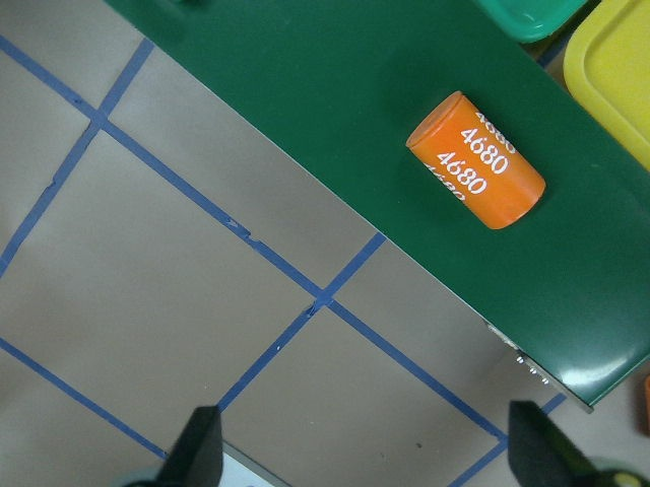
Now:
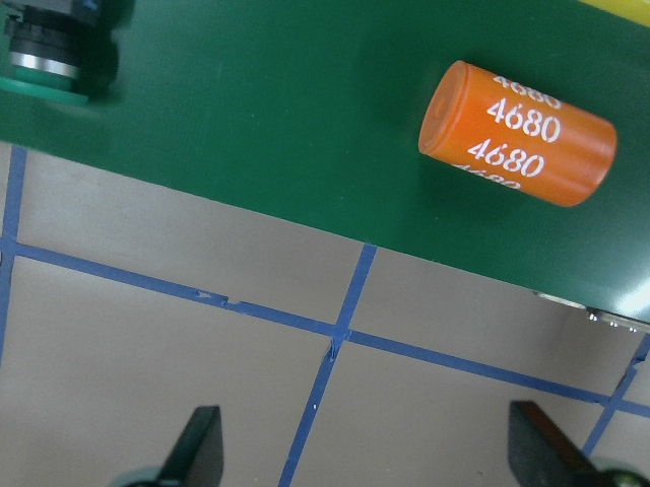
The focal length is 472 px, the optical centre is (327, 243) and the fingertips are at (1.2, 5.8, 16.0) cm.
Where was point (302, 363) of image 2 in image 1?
[283, 309]
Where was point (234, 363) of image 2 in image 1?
[230, 286]
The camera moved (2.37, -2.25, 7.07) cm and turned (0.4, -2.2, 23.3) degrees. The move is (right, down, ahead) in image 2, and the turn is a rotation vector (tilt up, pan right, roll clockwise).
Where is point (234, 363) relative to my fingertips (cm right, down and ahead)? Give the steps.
Match in image 1: (230, 286)
Lens distortion: small
Without the rotation = (230, 286) rotated by (-0.4, 2.2, -23.3) degrees = (274, 320)
Parallax in y = 320 - 363 = -43 px
Pixels from centre = 320 - 243 = 77 px
Depth = (focal length * move down - pixels from centre * move ahead) / parallax = (472 * (-2.25) - 77 * 7.07) / (-43) = (-1062 - 544.39) / (-43) = -1606.39 / (-43) = 37.4 cm
Right of the camera = (x - centre x) * depth / focal length = (234 - 327) * 37.4 / 472 = -7.4 cm
Down from the camera = (y - centre y) * depth / focal length = (363 - 243) * 37.4 / 472 = 9.5 cm
From the fingertips = (right, down, depth) - fingertips = (-7.4, 9.5, 37.4) - (1.2, 5.8, 16.0) = (-8.6, 3.7, 21.4) cm
Would the fingertips close on that exact spot? no
